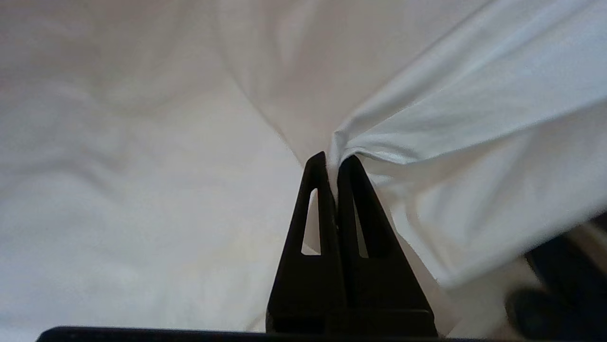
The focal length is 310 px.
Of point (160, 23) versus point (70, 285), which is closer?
point (70, 285)

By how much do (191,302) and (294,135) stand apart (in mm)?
228

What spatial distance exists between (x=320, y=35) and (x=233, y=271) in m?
0.28

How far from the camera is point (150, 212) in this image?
0.32 metres

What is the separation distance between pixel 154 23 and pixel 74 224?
0.31 metres

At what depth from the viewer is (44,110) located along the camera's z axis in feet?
1.30

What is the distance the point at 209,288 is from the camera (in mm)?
358

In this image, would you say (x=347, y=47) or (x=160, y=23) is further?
(x=160, y=23)

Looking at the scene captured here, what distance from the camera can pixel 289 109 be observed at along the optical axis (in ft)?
1.08

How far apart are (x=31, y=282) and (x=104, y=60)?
1.006 feet

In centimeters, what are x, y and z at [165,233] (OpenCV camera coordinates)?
(-14.8, 6.2, 32.5)

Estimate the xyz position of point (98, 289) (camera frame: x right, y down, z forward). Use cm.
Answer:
(-21.4, 11.8, 31.5)

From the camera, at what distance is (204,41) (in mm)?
389

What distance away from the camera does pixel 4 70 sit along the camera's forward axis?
1.624 feet

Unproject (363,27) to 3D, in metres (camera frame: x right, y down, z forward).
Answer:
(0.058, -0.147, 0.306)

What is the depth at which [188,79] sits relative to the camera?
1.197ft

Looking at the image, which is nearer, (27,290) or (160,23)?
(27,290)

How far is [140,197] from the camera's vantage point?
1.059 ft

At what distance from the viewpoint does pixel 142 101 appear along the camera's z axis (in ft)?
1.19

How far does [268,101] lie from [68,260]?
0.859 ft

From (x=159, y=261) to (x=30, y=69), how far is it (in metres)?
0.41
